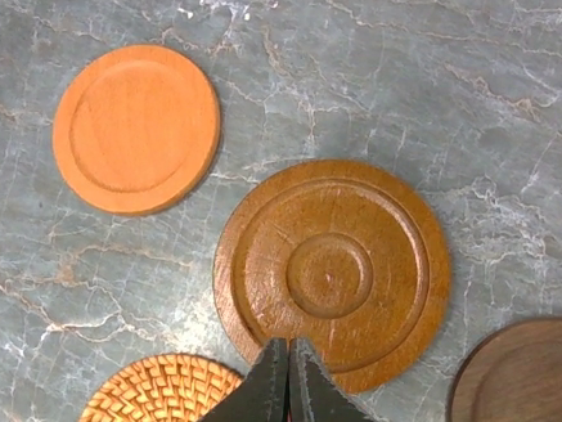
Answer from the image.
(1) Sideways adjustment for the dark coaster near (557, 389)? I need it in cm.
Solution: right 11.5 cm
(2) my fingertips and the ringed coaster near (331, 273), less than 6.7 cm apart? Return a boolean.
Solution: false
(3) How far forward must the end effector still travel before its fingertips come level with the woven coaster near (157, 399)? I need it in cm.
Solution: 4.5 cm
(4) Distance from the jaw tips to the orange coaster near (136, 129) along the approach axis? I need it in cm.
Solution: 16.0 cm
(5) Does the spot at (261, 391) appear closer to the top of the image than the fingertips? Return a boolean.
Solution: false
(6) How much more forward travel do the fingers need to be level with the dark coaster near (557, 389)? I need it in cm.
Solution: 3.6 cm
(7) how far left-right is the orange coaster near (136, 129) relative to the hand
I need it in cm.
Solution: left 8.0 cm
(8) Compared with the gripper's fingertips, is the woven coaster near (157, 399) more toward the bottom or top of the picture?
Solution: bottom
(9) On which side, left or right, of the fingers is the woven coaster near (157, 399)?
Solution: left
